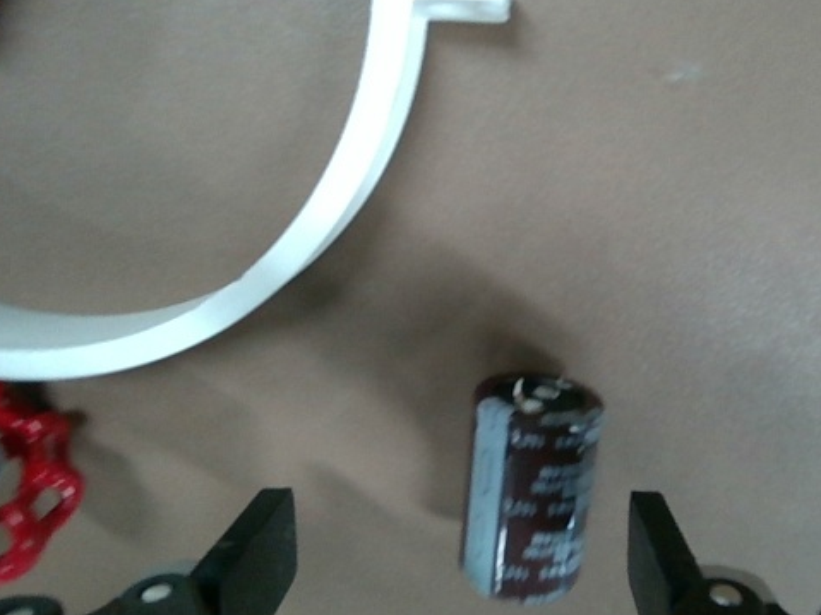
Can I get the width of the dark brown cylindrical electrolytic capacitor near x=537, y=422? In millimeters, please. 28 millimeters
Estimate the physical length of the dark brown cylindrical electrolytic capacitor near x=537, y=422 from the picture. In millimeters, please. 52 millimeters
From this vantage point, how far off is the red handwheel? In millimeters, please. 150 millimeters
